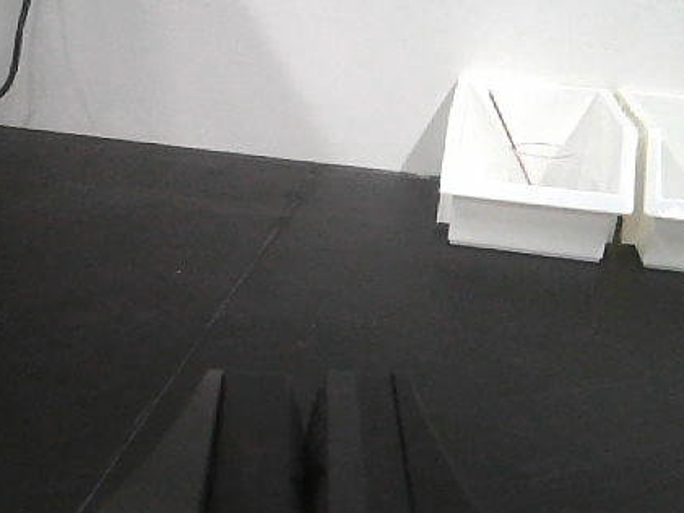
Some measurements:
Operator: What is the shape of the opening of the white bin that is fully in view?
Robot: Roughly rectangular.
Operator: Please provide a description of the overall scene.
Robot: The photo shows a dark, flat surface that meets a plain white wall, with a faint seam running across the surface. Two white plastic bins stand at the right, one of them cut off by the edge of the frame, while a black cable hangs at the upper left. The dark fingers of a gripper extend into view from the bottom.
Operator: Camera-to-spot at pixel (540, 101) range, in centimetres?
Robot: 83.4 centimeters.
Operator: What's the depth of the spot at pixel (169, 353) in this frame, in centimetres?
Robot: 49.4 centimeters.
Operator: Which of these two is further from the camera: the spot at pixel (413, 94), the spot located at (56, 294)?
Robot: The spot at pixel (413, 94).
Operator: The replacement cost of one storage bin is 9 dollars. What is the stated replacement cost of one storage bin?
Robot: The stated replacement cost of one storage bin is 9 dollars.
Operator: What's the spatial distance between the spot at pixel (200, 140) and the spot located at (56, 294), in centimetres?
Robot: 40.1 centimeters.
